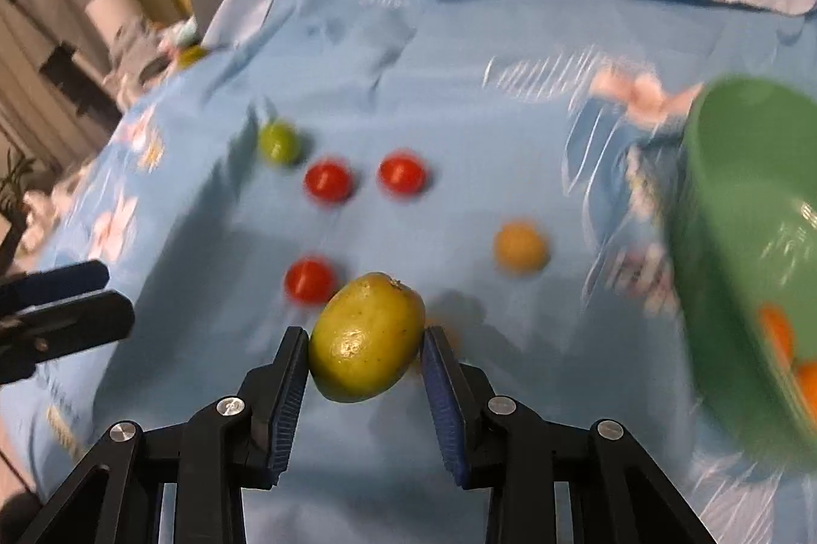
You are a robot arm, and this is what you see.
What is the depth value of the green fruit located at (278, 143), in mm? 270 millimetres
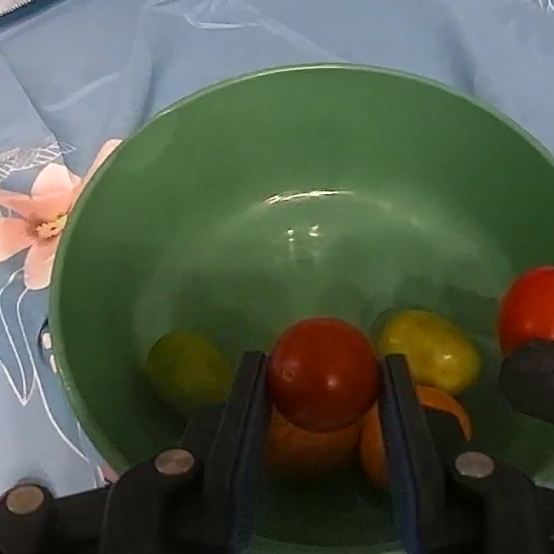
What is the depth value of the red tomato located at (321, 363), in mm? 105 millimetres
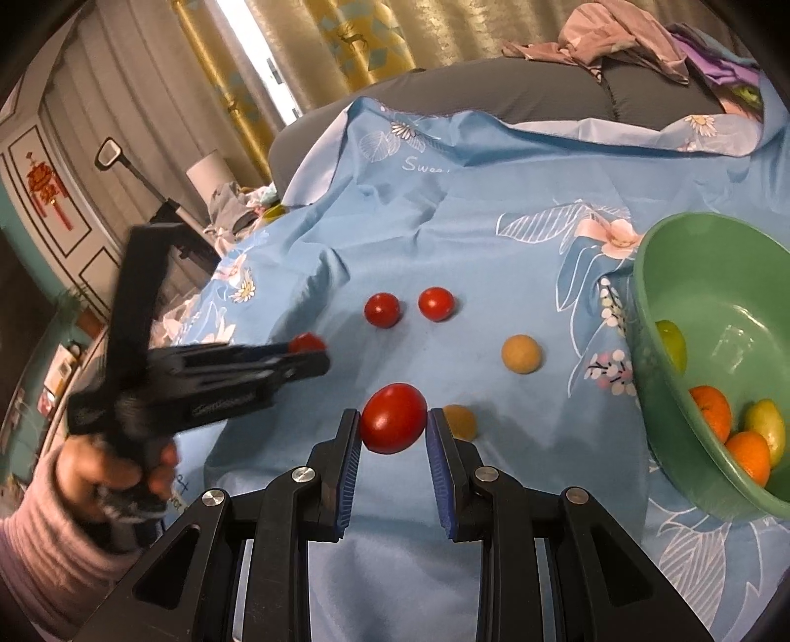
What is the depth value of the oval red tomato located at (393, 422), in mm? 109 millimetres
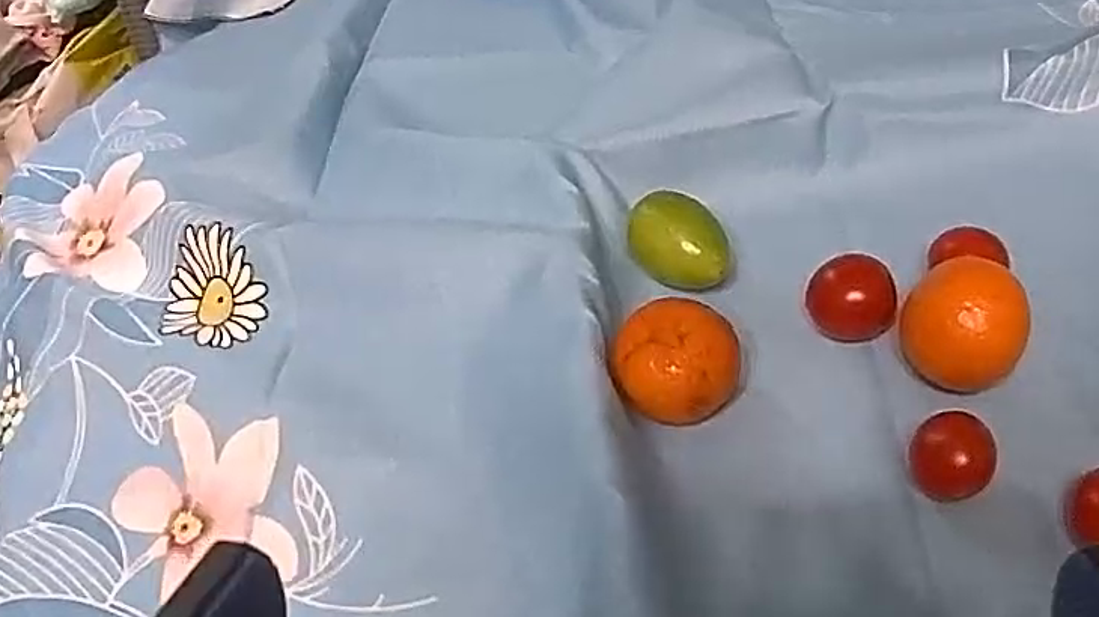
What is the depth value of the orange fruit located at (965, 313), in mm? 289 millimetres
